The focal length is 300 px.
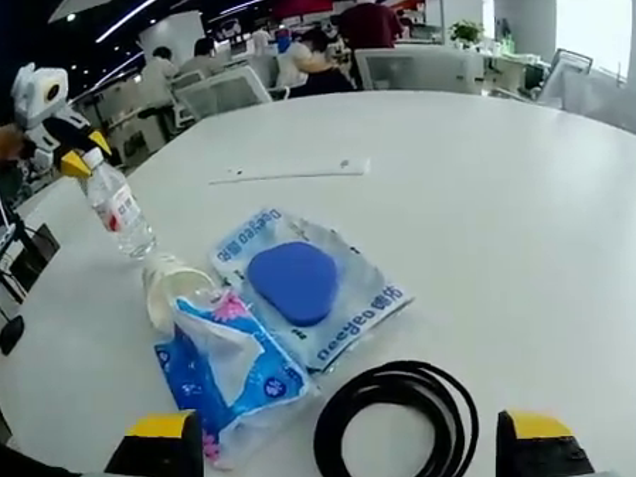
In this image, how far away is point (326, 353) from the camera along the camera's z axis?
221 millimetres

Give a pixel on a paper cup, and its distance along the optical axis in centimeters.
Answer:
(173, 288), 25.9 centimeters

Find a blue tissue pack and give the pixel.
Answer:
[230,371]

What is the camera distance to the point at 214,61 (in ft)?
8.392

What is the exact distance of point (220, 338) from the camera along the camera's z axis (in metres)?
0.185

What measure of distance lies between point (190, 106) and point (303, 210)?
110.3 centimetres

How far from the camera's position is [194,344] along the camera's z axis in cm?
20.5

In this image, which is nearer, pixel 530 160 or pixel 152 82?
pixel 530 160

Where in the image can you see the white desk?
(602, 221)

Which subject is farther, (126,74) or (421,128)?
(126,74)

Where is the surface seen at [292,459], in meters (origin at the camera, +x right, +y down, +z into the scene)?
(-0.023, 0.163, 0.179)

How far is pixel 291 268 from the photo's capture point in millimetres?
302

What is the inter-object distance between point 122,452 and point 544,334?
311mm

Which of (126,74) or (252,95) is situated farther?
(126,74)

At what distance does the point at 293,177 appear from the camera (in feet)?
1.671

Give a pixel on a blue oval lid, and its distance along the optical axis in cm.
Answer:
[306,285], 28.1 cm

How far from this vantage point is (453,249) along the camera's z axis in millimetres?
312

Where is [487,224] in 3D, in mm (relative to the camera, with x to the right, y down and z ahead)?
(211, -24, 334)

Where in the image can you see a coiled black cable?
(400, 433)

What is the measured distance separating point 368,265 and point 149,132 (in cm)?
413.3

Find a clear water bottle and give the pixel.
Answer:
(122, 215)

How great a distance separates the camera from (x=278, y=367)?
204 millimetres

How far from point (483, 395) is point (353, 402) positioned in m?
0.105
